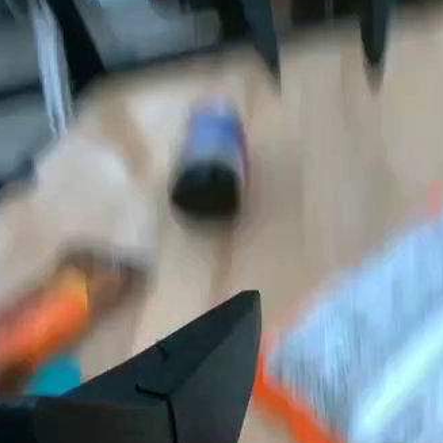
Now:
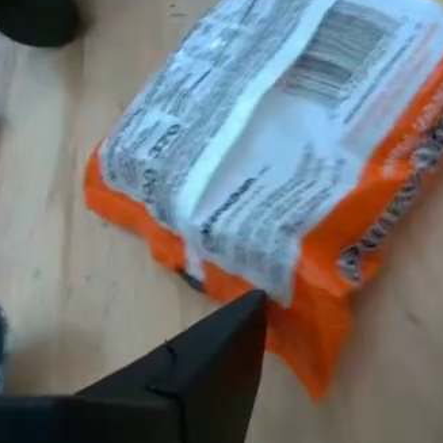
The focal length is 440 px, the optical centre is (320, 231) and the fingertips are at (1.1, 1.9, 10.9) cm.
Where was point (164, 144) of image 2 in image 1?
[345, 369]
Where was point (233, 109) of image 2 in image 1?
[406, 361]
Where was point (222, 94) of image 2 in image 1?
[398, 343]
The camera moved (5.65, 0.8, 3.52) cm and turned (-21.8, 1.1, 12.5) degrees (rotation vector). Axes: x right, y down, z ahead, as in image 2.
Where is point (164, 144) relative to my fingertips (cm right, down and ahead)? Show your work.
In image 1: (345, 369)
Lens distortion: small
With the camera's turn undone = (345, 369) rotated by (21.8, -1.1, -12.5) degrees = (346, 191)
Parallax in x = 346 − 164 = 182 px
Pixels from centre = 346 − 320 = 26 px
Depth = (focal length × move right − pixels from centre × move ahead) ÷ parallax = (440 × 5.65 − 26 × 3.52) ÷ 182 = (2486 − 91.52) ÷ 182 = 2394.48 ÷ 182 = 13.2 cm
Right of the camera = (x − centre x) × depth ÷ focal length = (164 − 320) × 13.2 ÷ 440 = -4.7 cm
Down from the camera = (y − centre y) × depth ÷ focal length = (144 − 231) × 13.2 ÷ 440 = -2.6 cm
From the fingertips = (right, down, depth) − fingertips = (-4.7, -2.6, 13.2) − (1.1, 1.9, 10.9) = (-5.8, -4.5, 2.3) cm
Would the fingertips close on that exact spot? no
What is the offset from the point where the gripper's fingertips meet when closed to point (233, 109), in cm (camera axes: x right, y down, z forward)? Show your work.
In image 1: (406, 361)
Lens distortion: small
With the camera's turn undone = (406, 361) rotated by (21.8, -1.1, -12.5) degrees = (402, 171)
Parallax in x = 402 − 233 = 169 px
Pixels from centre = 402 − 320 = 82 px
Depth = (focal length × move right − pixels from centre × move ahead) ÷ parallax = (440 × 5.65 − 82 × 3.52) ÷ 169 = (2486 − 288.64) ÷ 169 = 2197.36 ÷ 169 = 13.0 cm
Right of the camera = (x − centre x) × depth ÷ focal length = (233 − 320) × 13.0 ÷ 440 = -2.6 cm
Down from the camera = (y − centre y) × depth ÷ focal length = (109 − 231) × 13.0 ÷ 440 = -3.6 cm
From the fingertips = (right, down, depth) − fingertips = (-2.6, -3.6, 13.0) − (1.1, 1.9, 10.9) = (-3.7, -5.5, 2.1) cm
Would the fingertips close on that exact spot? no
